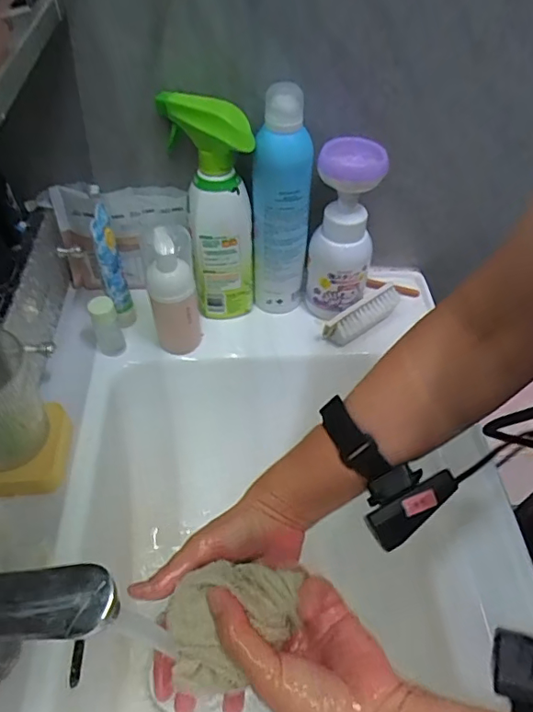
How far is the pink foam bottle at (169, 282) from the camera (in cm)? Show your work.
Opposite edges: (163, 225), (180, 355)
Actual size ≈ 13.3 cm
Size in the image = √((180 - 163)² + (355 - 225)²) = 131 px
Focal length ≈ 530 px
Distance = focal length × actual size / size in the image = 530 × 13.3 / 131 = 53.8 cm
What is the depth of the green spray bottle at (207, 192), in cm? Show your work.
Opposite edges: (198, 95), (245, 314)
Actual size ≈ 23.0 cm
Size in the image = √((245 - 198)² + (314 - 95)²) = 224 px
Distance = focal length × actual size / size in the image = 530 × 23.0 / 224 = 54.4 cm
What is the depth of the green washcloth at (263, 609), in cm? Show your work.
Opposite edges: (165, 624), (298, 624)
Actual size ≈ 8.5 cm
Size in the image = 298 - 165 = 133 px
Distance = focal length × actual size / size in the image = 530 × 8.5 / 133 = 33.9 cm
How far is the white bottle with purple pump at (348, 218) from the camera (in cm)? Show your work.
Opposite edges: (357, 137), (331, 319)
Actual size ≈ 19.3 cm
Size in the image = √((357 - 331)² + (319 - 137)²) = 184 px
Distance = focal length × actual size / size in the image = 530 × 19.3 / 184 = 55.6 cm
